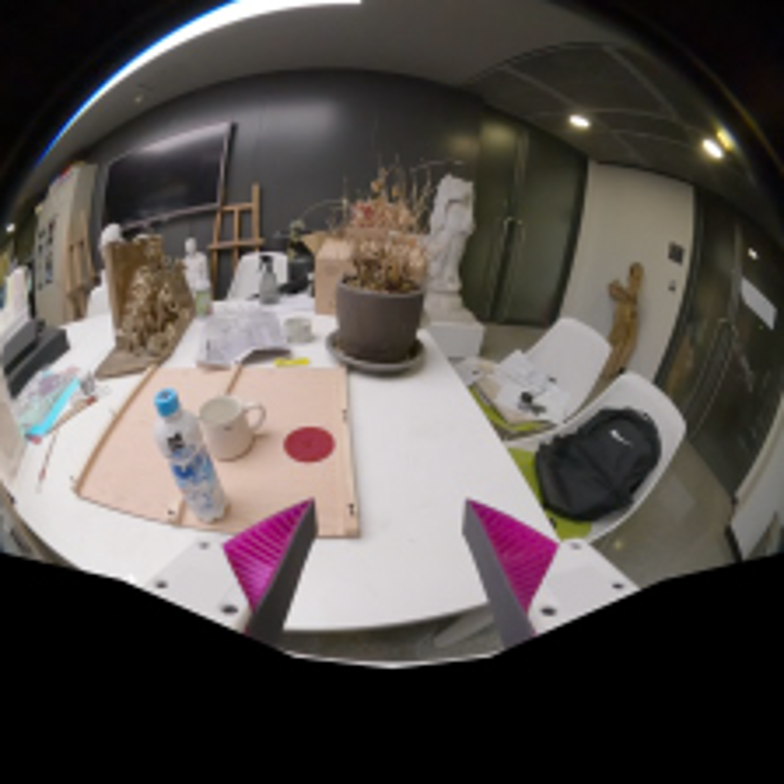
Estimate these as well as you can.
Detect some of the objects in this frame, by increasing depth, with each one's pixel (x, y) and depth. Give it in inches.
- plastic water bottle: [176, 432]; 10.7 in
- pink wooden board: [334, 530]; 15.3 in
- white ceramic mug: [225, 428]; 16.9 in
- red round coaster: [306, 446]; 20.4 in
- dried plant in pot: [379, 309]; 26.6 in
- black backpack: [589, 474]; 30.5 in
- white chair: [572, 351]; 49.2 in
- white chair: [250, 271]; 70.8 in
- white statue: [449, 232]; 82.5 in
- wooden easel: [236, 246]; 86.7 in
- wooden figure sculpture: [624, 330]; 96.9 in

